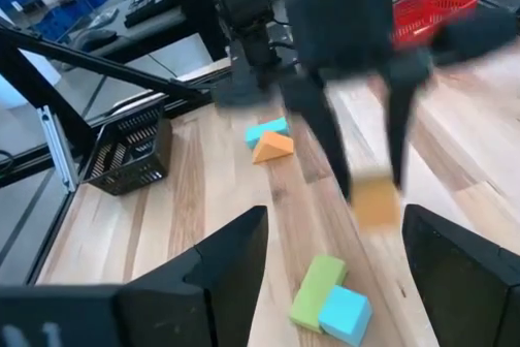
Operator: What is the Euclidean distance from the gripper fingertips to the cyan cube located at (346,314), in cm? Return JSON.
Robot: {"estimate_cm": 16.8}
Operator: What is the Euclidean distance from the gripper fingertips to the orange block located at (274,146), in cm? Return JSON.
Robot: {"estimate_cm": 33.7}
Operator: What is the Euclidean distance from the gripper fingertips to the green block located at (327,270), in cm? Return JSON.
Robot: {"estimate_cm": 19.7}
